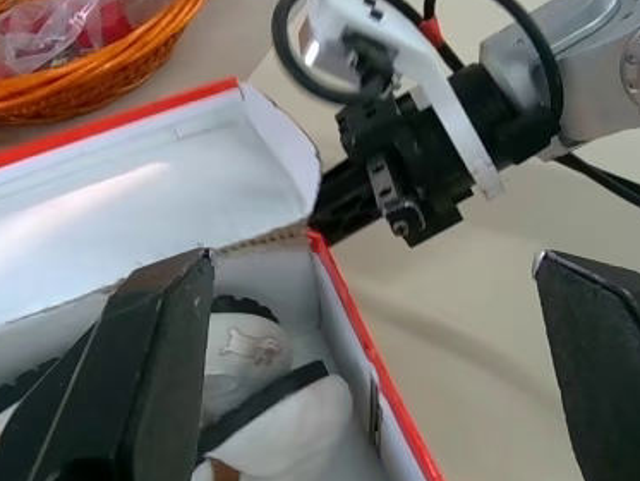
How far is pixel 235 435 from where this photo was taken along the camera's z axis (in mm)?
243

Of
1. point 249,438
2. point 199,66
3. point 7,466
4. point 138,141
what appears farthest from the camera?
point 199,66

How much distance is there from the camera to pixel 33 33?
0.436 metres

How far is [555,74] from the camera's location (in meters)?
0.260

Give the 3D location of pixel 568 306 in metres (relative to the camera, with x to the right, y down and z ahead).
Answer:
(0.034, 0.009, 0.091)

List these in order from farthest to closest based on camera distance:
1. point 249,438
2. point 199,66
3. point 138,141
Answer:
point 199,66 > point 138,141 > point 249,438

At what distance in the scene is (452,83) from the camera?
0.275 metres

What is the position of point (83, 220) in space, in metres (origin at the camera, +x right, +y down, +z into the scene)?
(-0.102, -0.008, 0.290)

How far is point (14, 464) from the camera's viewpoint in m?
0.061

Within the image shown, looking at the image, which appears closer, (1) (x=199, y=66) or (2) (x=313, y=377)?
(2) (x=313, y=377)

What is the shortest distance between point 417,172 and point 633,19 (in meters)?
0.096

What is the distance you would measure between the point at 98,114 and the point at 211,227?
251mm

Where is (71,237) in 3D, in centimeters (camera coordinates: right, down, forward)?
(-10.5, -0.1, 28.4)

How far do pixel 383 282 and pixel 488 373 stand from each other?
7.0cm

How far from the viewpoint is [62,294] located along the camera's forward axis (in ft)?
0.873

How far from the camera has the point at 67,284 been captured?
0.269 m

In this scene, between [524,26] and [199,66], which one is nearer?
[524,26]

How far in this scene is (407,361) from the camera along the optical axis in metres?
0.312

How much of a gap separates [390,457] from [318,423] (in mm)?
33

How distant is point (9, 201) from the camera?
0.300 meters

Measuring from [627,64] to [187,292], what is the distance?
0.716ft

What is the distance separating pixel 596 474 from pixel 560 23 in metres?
0.228

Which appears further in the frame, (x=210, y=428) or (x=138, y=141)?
(x=138, y=141)
